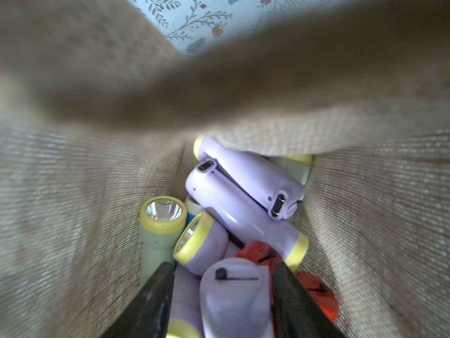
**To have a horizontal scan of the image reach the green flashlight at (159, 230) before the flashlights at (244, 198), should it begin at the right or left edge?**
left

**In the camera image, which way should you move to go from the flashlights at (244, 198) toward the green flashlight at (159, 230), left or right?**
left

